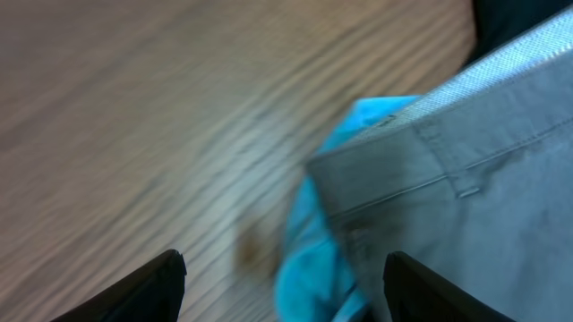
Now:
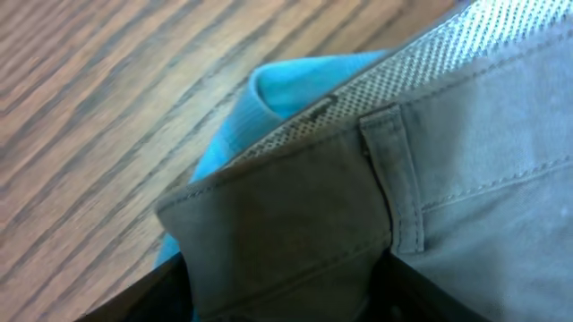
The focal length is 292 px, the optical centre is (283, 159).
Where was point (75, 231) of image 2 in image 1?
[244, 180]
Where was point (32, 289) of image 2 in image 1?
[217, 212]
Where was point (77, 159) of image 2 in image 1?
[249, 141]
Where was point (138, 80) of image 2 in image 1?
[286, 101]
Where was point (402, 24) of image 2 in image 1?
[424, 78]
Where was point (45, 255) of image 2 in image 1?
[226, 193]
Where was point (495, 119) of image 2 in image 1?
[471, 122]
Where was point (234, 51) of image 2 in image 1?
[336, 89]
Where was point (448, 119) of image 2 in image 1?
[448, 121]
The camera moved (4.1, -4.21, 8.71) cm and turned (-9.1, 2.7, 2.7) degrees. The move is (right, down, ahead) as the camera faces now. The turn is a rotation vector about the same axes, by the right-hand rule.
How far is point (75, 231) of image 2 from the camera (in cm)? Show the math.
Same point in image 1: (244, 180)
Lens distortion: small
Without the rotation = (244, 180) rotated by (9.1, -2.7, -2.7) degrees = (230, 136)
Shift in x = 230 - 75 = 155 px
Pixels from centre = 230 - 283 = -53 px
Depth = (focal length × move right - pixels from centre × move ahead) / shift = (292 × 4.1 - (-53) × 8.71) / 155 = (1197.2 - (-461.63)) / 155 = 1658.83 / 155 = 10.7 cm
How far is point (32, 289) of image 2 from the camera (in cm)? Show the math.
Same point in image 1: (217, 212)
Lens distortion: small
Without the rotation = (217, 212) rotated by (9.1, -2.7, -2.7) degrees = (205, 169)
Shift in x = 205 - 32 = 173 px
Pixels from centre = 205 - 283 = -78 px
Depth = (focal length × move right - pixels from centre × move ahead) / shift = (292 × 4.1 - (-78) × 8.71) / 173 = (1197.2 - (-679.38)) / 173 = 1876.58 / 173 = 10.8 cm
